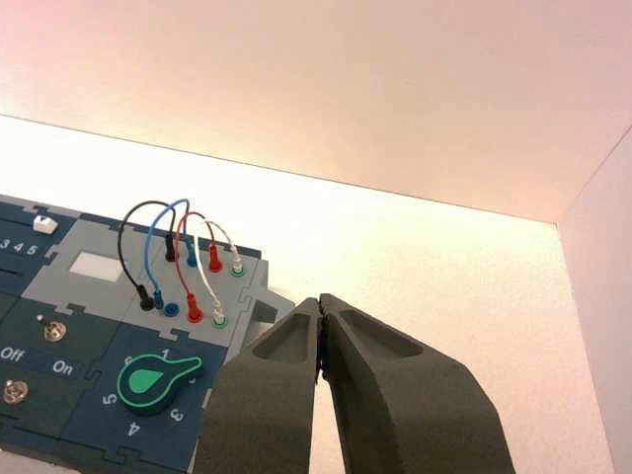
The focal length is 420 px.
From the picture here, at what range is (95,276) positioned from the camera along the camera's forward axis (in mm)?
381

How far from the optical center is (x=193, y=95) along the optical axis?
0.55m

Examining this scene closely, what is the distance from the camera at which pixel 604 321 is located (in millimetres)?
471

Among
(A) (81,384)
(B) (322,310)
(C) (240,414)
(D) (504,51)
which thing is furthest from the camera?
(D) (504,51)

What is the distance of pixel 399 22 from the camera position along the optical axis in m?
0.45

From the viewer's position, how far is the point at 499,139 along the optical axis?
0.53 m

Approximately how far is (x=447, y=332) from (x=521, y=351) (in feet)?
0.27

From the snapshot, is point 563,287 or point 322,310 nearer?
point 322,310

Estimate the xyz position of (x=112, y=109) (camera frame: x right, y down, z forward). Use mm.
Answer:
(-292, -183, 584)

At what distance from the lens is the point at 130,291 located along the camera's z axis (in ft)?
1.23

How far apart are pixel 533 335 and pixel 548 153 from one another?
0.727 feet

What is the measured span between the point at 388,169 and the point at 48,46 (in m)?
0.48

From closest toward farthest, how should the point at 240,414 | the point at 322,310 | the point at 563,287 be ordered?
the point at 240,414
the point at 322,310
the point at 563,287

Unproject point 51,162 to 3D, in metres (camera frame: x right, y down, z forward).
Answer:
(-0.374, -0.106, 0.570)

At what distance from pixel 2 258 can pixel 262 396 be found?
0.42 metres

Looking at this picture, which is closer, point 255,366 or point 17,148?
point 255,366

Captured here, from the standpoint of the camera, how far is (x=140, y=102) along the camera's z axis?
22.31 inches

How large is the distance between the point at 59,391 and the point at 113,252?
0.451 ft

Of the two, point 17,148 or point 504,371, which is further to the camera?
point 17,148

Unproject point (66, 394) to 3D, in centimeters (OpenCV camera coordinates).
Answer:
(-19.3, 12.3, 31.2)

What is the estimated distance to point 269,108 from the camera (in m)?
0.54

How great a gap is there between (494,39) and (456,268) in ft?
0.87

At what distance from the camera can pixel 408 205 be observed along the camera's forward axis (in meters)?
0.60
